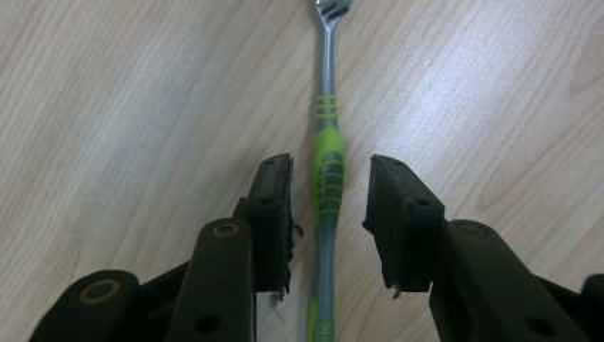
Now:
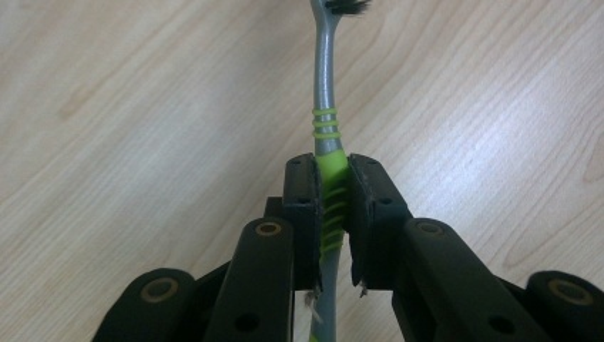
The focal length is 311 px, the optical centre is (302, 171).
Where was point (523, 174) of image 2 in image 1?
[496, 93]
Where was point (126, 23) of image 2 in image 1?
out of view
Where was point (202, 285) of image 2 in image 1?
on the gripper
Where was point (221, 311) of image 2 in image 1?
on the gripper
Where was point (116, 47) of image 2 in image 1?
out of view
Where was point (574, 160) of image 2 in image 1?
[559, 65]
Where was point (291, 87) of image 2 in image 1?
[183, 19]
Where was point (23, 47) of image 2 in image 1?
out of view
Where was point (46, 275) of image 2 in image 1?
out of view
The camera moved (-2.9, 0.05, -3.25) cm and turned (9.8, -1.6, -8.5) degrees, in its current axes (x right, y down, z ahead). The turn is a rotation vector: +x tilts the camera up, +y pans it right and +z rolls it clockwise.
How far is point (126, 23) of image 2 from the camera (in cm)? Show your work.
Match in image 1: out of view, so can't triangulate
Estimated depth ≈ 16.2 cm
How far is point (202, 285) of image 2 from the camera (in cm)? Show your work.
Match in image 1: it moves with the camera, so can't triangulate
Estimated depth ≈ 6.5 cm
